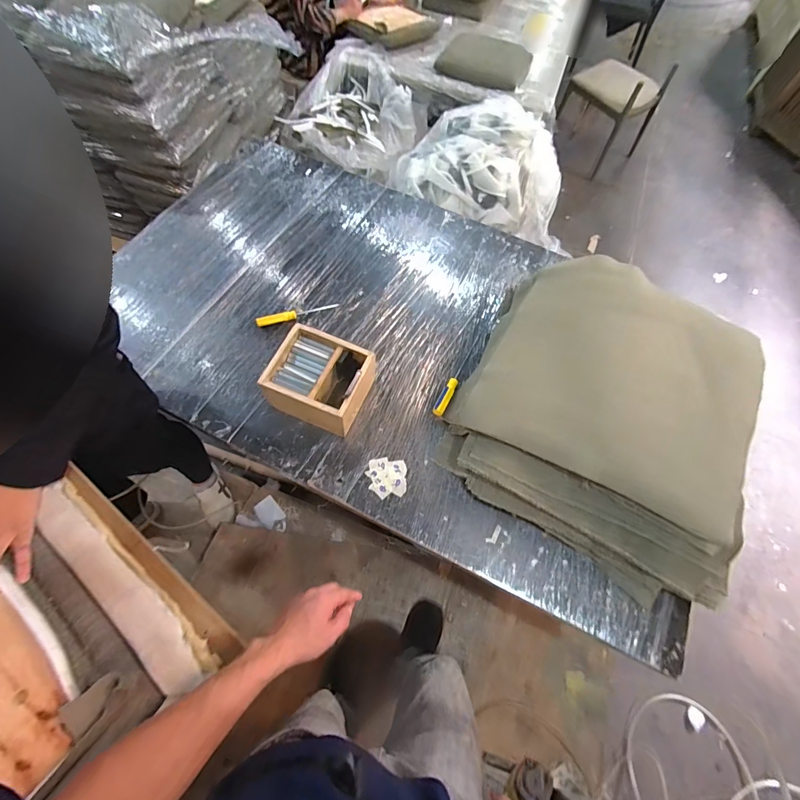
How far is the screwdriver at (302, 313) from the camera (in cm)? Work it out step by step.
Edges: (255, 323), (339, 304)
Actual size across the view ≈ 24.6 cm
Apparent size = √((339 - 255)² + (323 - 304)²) = 86 px
Focal length ≈ 390 px
Depth = focal length × actual size / apparent size = 390 × 24.6 / 86 = 111.6 cm
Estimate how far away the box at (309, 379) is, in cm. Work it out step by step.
Edges: (272, 357), (365, 399)
Actual size across the view ≈ 25.4 cm
Apparent size = √((365 - 272)² + (399 - 357)²) = 102 px
Depth = focal length × actual size / apparent size = 390 × 25.4 / 102 = 97.1 cm
